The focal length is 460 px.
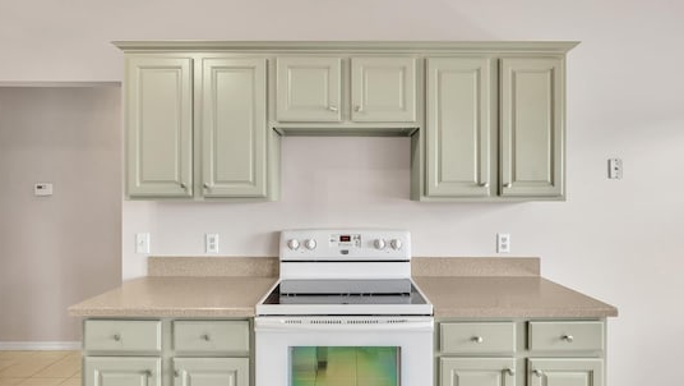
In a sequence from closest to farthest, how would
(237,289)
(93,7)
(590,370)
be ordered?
(590,370)
(237,289)
(93,7)

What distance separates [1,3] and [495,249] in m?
3.28

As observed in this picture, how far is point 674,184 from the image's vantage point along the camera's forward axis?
107 inches

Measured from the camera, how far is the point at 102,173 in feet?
13.5

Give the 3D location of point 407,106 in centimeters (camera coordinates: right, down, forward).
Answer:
(34, -44, 236)

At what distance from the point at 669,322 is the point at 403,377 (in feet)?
6.24

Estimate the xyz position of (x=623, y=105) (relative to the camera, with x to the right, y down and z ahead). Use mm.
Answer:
(1687, -522, 2730)

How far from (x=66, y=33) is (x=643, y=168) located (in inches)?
139

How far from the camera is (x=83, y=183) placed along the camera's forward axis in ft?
13.5

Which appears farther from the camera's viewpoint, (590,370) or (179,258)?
(179,258)

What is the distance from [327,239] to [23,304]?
326 cm

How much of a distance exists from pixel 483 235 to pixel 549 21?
4.41 ft

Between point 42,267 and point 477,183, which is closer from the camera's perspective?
point 477,183

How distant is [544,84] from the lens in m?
2.35

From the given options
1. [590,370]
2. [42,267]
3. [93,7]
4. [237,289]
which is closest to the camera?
[590,370]

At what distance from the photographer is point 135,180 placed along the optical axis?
93.9 inches

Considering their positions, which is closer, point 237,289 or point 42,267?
point 237,289

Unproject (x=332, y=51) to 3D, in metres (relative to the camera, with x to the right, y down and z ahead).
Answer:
(-0.05, -0.72, 2.37)

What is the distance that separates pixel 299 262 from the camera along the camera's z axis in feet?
8.35

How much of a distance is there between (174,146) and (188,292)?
0.75m

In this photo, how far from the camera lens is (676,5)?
9.06ft

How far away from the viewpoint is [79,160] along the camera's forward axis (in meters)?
4.11

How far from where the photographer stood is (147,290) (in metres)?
2.31
